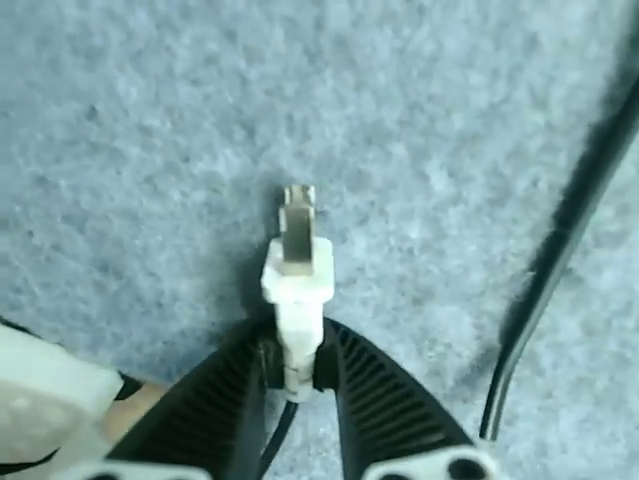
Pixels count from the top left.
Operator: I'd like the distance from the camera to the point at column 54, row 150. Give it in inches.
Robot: 3.9 inches.
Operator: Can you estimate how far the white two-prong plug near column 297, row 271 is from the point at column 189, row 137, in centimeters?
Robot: 3.6 centimeters.
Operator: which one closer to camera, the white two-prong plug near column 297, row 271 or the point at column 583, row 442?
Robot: The white two-prong plug near column 297, row 271.
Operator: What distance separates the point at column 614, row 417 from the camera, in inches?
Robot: 4.6 inches.
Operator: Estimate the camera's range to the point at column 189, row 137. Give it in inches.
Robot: 3.7 inches.
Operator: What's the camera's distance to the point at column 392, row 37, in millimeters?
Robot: 82 millimeters.
